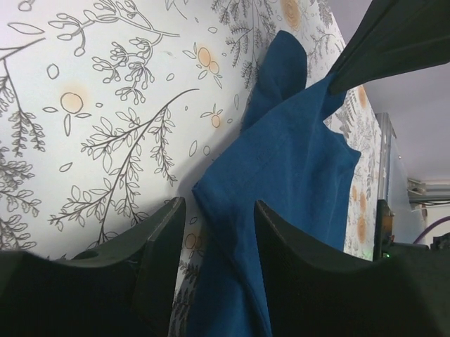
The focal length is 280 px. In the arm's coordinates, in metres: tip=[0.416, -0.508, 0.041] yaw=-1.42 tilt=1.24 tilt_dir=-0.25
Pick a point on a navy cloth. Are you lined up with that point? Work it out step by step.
Navy cloth: pixel (288, 163)
Going straight down, the gripper lands at: (216, 204)
Offset right in the picture ~ 0.063 m
Offset up in the picture ~ 0.031 m
Picture right, in the arm's axes = (cos(yaw), sin(yaw)) = (cos(-1.42), sin(-1.42)) = (0.150, -0.989)
Picture up, in the arm's axes = (-sin(yaw), cos(yaw)) = (0.989, 0.150)
Move = offset right * picture right + offset up * picture up = 0.063 * (0.150, -0.989) + 0.031 * (0.989, 0.150) = (0.040, -0.058) m
Goal = tip + move = (0.416, -0.508) + (0.040, -0.058) = (0.456, -0.566) m
Distance to move = sqrt(0.040**2 + (-0.058)**2) = 0.070 m
Lined up (within 0.02 m)? 0.070 >= 0.02, so no
